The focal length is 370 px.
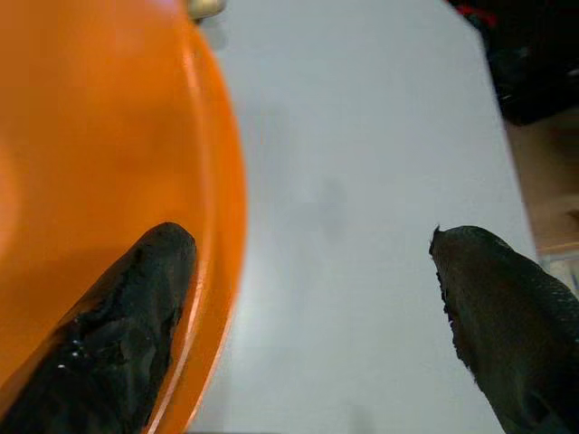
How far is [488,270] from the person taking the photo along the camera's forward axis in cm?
7.9

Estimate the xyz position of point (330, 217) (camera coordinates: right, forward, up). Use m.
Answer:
(0.024, 0.213, -0.003)

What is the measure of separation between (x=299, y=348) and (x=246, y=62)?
151mm

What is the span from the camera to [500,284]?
7.5 centimetres

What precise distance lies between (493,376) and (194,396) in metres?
0.06

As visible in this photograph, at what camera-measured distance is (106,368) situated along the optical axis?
0.197ft

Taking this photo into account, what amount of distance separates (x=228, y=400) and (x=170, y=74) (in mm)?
126

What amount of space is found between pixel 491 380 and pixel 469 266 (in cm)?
2.3

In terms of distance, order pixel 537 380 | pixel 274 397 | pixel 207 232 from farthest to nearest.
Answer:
1. pixel 274 397
2. pixel 207 232
3. pixel 537 380

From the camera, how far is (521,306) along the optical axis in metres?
0.07

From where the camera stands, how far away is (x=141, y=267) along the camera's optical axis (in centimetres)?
7.3

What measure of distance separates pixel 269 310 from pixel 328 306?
38mm

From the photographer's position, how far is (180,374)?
0.09 meters

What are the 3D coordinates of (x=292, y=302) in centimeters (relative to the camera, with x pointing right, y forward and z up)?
(0.2, 18.3, -4.4)

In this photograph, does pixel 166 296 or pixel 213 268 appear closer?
pixel 166 296

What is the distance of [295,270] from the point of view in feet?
0.62

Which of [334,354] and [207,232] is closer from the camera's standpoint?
[207,232]

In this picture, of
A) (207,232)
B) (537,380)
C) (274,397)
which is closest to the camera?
(537,380)

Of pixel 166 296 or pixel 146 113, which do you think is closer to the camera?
pixel 166 296

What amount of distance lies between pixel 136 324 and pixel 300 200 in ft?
0.47

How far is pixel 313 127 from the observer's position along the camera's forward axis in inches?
8.73

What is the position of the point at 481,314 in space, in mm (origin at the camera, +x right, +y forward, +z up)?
(40, 77, -21)

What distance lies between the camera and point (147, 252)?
0.251ft
